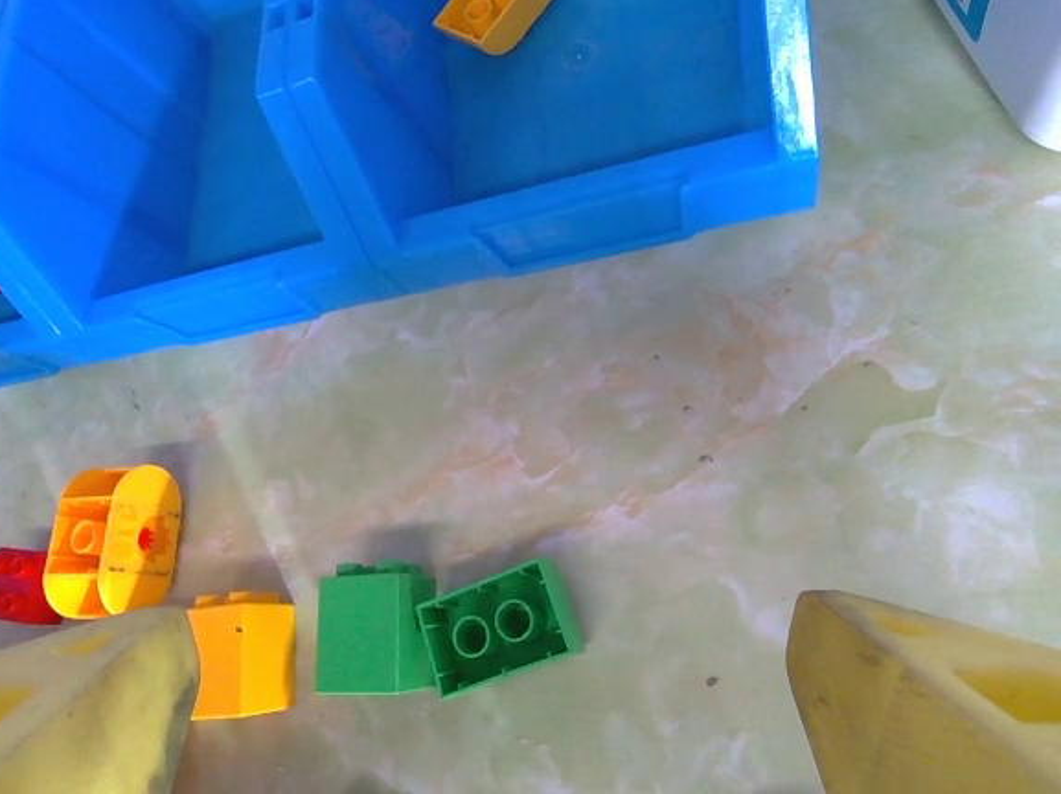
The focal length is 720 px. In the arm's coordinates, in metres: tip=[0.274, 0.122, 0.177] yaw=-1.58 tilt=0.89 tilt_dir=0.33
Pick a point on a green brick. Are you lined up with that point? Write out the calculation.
Green brick: at (372, 655)
Spot straight below the gripper: (682, 640)
Gap right in the picture ~ -0.096 m
Gap up in the picture ~ -0.003 m
Picture right, in the arm's axes = (cos(yaw), sin(yaw)) = (cos(-1.58), sin(-1.58)) = (-0.009, -1.000)
Picture up, in the arm's axes = (-sin(yaw), cos(yaw)) = (1.000, -0.009)
Move = gap right * picture right + gap up * picture up = -0.096 * (-0.009, -1.000) + (-0.003) * (1.000, -0.009) = (-0.002, 0.096) m
Target = tip + move = (0.274, 0.122) + (-0.002, 0.096) = (0.272, 0.218) m
Length of the move = sqrt((-0.002)**2 + 0.096**2) = 0.096 m
Lined up (within 0.02 m)? 0.096 >= 0.02, so no
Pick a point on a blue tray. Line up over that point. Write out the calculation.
Blue tray: at (646, 118)
Spot straight below the gripper: (682, 640)
Gap right in the picture ~ 0.011 m (measured in the arm's xy plane; from this camera angle, the point appears left of the landing spot)
Gap up in the picture ~ 0.203 m
Picture right, in the arm's axes = (cos(yaw), sin(yaw)) = (cos(-1.58), sin(-1.58)) = (-0.009, -1.000)
Picture up, in the arm's axes = (-sin(yaw), cos(yaw)) = (1.000, -0.009)
Move = gap right * picture right + gap up * picture up = 0.011 * (-0.009, -1.000) + 0.203 * (1.000, -0.009) = (0.203, -0.013) m
Target = tip + move = (0.274, 0.122) + (0.203, -0.013) = (0.477, 0.109) m
Length of the move = sqrt(0.203**2 + (-0.013)**2) = 0.203 m
Lined up before the move (within 0.02 m)? 0.203 >= 0.02, so no
